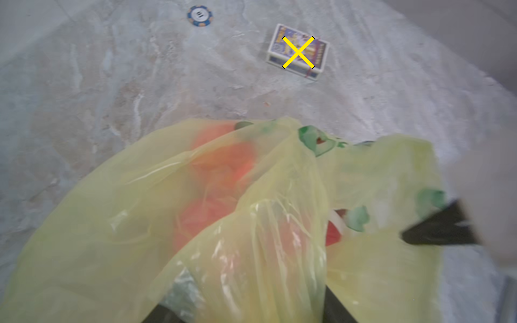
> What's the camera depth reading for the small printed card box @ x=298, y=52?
About 29 centimetres.
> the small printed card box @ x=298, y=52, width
About 9 centimetres.
